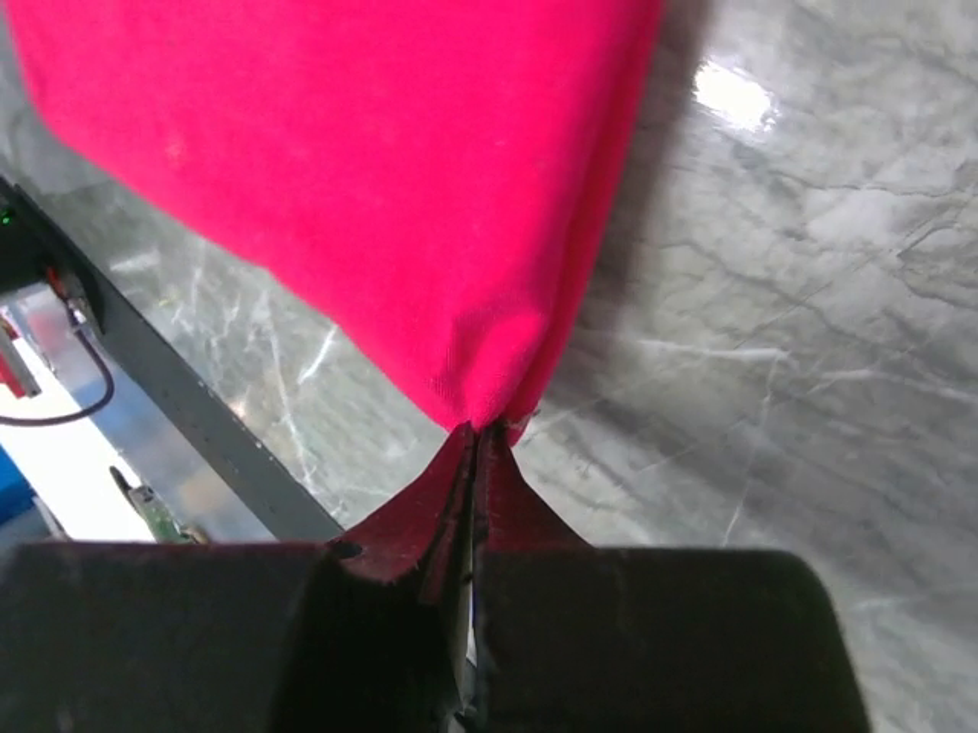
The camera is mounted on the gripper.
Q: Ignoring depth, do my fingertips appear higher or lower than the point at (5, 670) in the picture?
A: higher
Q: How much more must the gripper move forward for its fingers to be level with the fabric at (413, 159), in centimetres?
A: 4.4
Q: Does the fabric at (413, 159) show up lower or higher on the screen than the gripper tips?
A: higher
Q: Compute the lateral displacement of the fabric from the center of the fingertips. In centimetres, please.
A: 1.5 left
